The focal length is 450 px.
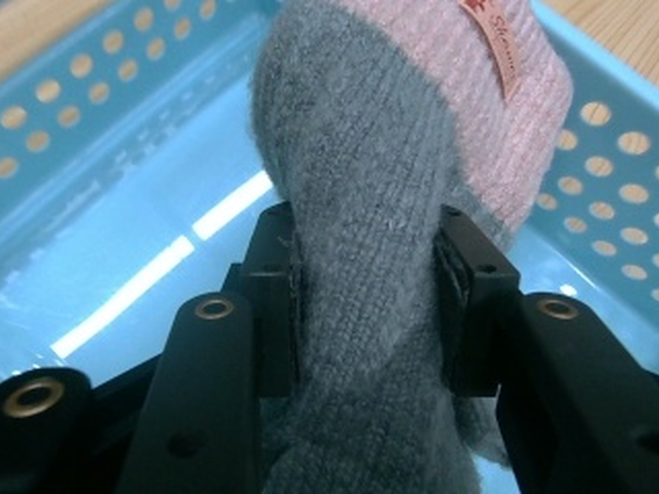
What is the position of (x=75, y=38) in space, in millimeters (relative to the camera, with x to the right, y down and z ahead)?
(-90, -74, 157)

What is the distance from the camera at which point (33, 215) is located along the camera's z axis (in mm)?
186

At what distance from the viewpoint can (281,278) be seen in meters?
0.08

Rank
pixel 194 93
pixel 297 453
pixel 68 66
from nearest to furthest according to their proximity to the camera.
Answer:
pixel 297 453, pixel 68 66, pixel 194 93

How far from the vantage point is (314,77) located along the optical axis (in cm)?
9.3

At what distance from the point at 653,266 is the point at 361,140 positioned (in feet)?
0.48

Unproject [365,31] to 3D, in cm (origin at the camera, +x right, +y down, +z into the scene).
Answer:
(0.7, -4.5, 9.3)

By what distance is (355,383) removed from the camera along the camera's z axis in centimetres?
8.3

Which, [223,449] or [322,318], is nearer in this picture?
[223,449]

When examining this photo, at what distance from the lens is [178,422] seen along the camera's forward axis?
5.3cm

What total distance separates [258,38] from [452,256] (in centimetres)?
18.1

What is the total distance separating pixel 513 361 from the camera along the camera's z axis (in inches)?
2.81

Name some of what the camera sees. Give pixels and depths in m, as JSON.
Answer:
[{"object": "knitted sock", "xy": [377, 206], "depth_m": 0.087}]

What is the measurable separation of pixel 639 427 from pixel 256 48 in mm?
219

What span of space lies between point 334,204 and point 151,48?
0.14 meters

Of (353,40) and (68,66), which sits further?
(68,66)

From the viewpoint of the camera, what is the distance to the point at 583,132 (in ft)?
0.50

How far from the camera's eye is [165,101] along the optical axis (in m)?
0.21
